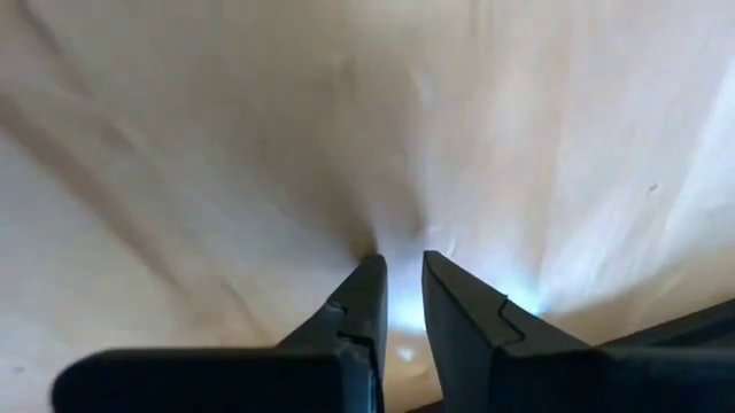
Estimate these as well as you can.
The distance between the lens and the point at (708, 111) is 10 cm.
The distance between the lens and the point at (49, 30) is 6 cm.
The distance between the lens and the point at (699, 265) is 15 cm.
